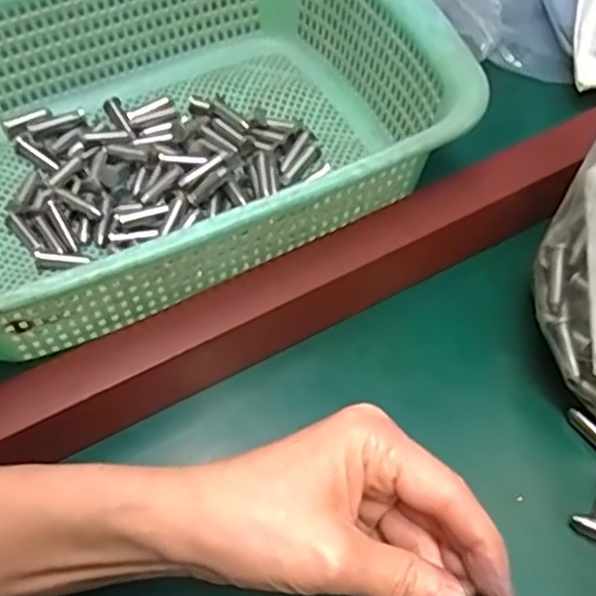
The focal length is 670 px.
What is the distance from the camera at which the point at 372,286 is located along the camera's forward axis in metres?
0.337

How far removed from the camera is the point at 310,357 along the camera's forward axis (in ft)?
1.106

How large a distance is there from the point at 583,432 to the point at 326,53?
27.8 centimetres

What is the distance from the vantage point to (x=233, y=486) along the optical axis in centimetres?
21.4

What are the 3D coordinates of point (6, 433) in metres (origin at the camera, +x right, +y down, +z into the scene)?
(-0.120, 0.057, 0.273)

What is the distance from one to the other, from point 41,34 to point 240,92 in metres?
0.118

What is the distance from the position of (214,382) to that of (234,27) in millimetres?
246

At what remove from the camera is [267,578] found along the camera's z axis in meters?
0.203

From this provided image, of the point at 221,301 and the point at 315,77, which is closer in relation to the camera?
the point at 221,301

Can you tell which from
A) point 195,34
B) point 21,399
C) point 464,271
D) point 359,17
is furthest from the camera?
point 195,34

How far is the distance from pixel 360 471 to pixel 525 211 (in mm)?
201

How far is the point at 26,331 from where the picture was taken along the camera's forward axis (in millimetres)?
295

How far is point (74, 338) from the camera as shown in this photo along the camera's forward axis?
31.3cm

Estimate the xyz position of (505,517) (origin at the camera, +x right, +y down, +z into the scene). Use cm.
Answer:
(9.1, 9.6, 28.3)

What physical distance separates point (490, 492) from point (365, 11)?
27.1 centimetres

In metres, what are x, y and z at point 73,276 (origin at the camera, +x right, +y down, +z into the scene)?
(-0.087, -0.007, 0.265)

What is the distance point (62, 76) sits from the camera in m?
0.428

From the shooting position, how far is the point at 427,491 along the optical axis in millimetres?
212

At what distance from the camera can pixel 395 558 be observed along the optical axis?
209 millimetres

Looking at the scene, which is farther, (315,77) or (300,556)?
(315,77)

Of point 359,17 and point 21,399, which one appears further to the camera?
point 359,17

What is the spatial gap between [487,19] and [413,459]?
32.3 cm

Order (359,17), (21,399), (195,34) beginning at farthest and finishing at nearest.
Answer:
(195,34) > (359,17) > (21,399)
